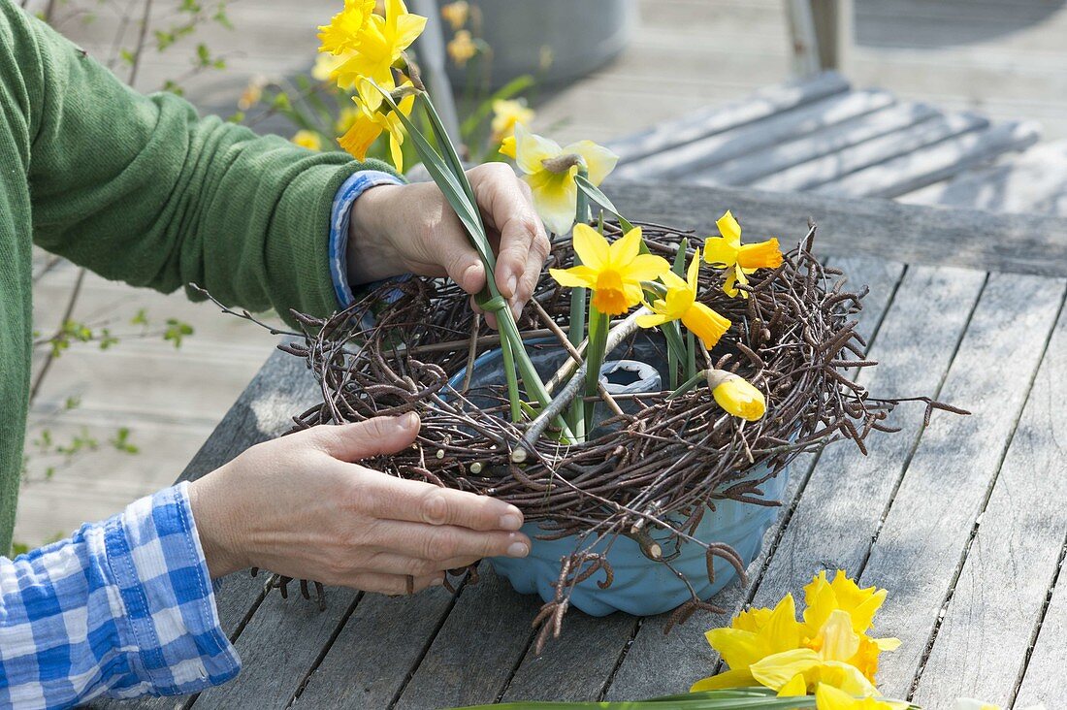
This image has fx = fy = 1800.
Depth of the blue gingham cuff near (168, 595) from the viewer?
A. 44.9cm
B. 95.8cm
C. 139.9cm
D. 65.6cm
B
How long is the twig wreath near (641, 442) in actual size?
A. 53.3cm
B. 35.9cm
B
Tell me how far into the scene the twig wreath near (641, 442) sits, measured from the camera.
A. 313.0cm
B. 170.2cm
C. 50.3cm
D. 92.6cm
D
